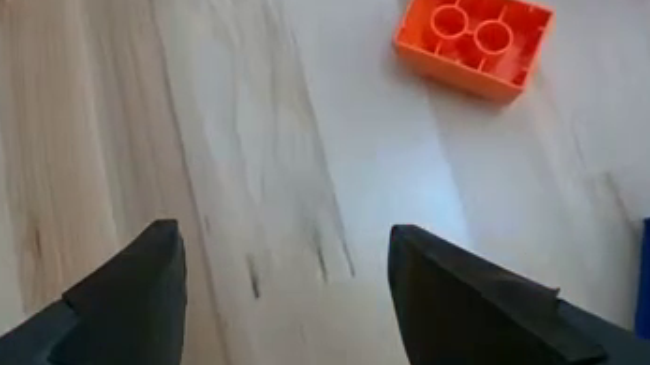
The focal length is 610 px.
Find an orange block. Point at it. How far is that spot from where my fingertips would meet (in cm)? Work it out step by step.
Where the fingertips would meet: pixel (295, 246), depth ≈ 10.9 cm
Orange block: pixel (471, 36), depth ≈ 21.8 cm
Forward = object depth − fingertip depth = 21.8 − 10.9 = 10.9 cm
Right of the fingertips ≈ 7.4 cm
Down from the fingertips ≈ -5.6 cm
Total distance = √(forward² + right² + down²) = √(10.9² + 7.4² + (-5.6)²) = 14.3 cm
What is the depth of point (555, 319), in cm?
6.8
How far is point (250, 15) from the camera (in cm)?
25.7
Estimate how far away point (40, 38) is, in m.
0.271
